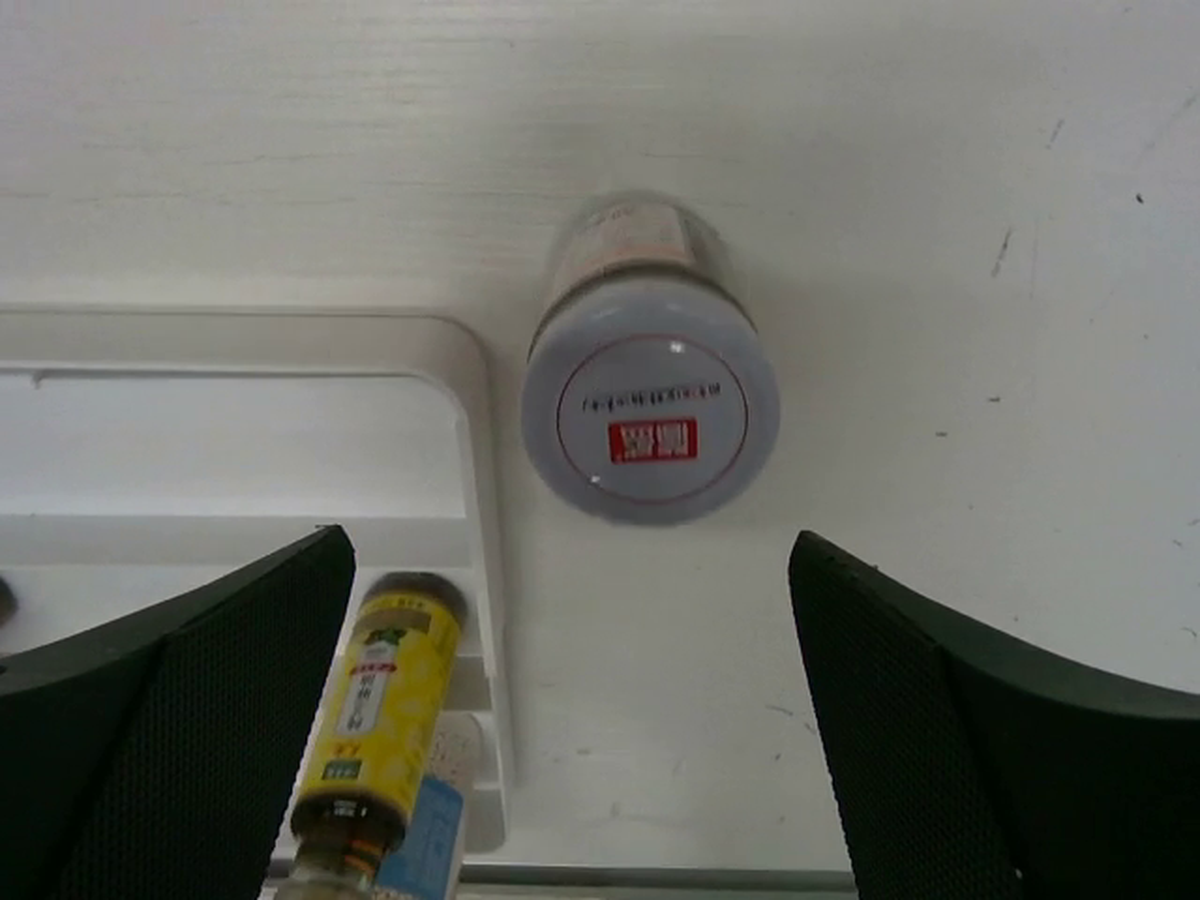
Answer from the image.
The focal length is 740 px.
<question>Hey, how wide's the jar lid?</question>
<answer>2.3 inches</answer>
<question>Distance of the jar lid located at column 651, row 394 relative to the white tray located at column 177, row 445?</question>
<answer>8.0 inches</answer>
